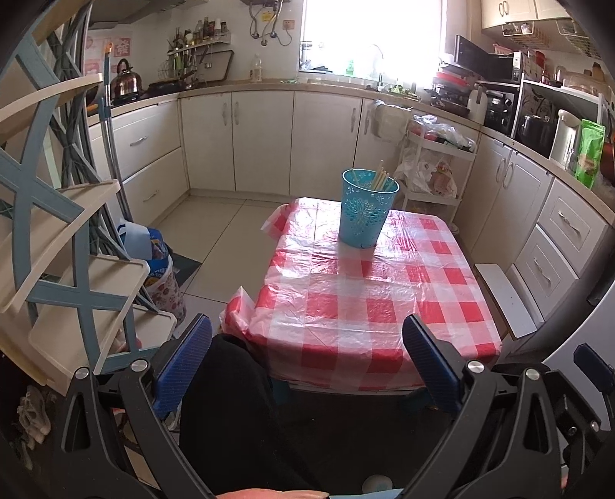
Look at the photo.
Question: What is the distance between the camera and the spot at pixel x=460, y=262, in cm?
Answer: 54.4 centimetres.

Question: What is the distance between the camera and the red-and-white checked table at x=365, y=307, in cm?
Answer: 42.4 centimetres.

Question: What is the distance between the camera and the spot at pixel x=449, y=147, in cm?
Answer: 89.9 centimetres.

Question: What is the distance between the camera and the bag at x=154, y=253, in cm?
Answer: 67.6 centimetres.

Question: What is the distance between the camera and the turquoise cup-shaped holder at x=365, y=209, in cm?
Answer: 49.0 centimetres.

